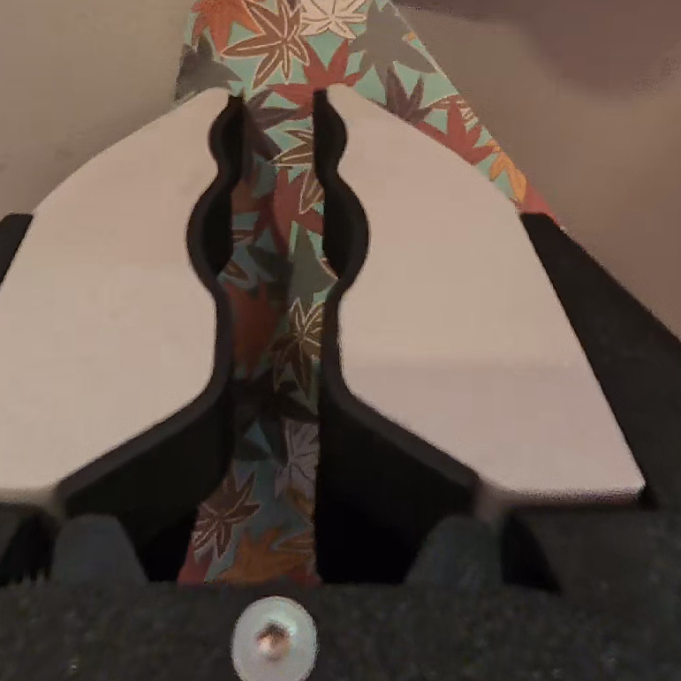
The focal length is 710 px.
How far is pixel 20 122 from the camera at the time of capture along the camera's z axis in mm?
136

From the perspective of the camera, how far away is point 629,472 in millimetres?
71

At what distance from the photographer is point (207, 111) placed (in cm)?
10.8

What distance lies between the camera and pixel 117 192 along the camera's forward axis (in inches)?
3.69

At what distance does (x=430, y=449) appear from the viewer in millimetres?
72

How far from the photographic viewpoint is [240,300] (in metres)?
0.145

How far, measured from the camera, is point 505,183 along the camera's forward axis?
0.471 ft
